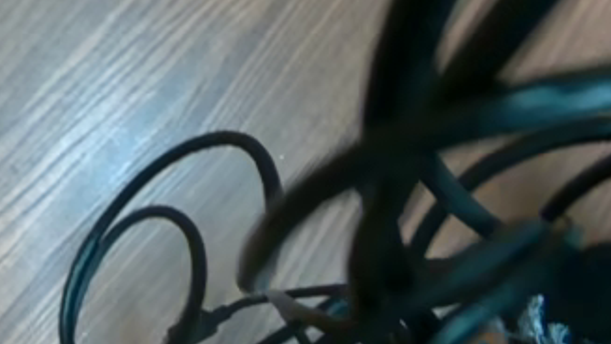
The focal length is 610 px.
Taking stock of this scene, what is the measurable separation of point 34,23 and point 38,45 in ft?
0.048

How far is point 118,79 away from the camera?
0.366 metres

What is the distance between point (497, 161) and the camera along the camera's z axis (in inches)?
15.99

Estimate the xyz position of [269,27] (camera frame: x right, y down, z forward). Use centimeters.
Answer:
(-2.4, -9.5, 39.1)

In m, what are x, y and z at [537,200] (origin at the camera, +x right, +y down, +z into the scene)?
(0.152, 0.018, 0.422)

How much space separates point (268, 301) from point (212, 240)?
0.051 meters

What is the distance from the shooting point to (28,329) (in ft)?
1.124

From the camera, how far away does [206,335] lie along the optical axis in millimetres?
366

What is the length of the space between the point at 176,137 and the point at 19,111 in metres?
0.096

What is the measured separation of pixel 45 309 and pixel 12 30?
17.0 cm

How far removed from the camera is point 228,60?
38.3cm

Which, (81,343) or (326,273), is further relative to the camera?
(326,273)

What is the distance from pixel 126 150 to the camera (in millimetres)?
364

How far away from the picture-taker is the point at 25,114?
35.1 cm

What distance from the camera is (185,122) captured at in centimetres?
37.3

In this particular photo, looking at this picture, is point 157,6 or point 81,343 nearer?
point 81,343

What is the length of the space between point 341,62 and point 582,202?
18.8cm

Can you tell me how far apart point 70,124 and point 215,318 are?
0.483ft

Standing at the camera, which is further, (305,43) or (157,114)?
(305,43)

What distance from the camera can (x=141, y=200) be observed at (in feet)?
1.192

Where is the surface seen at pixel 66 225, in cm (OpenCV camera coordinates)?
(-14.3, 3.2, 35.2)
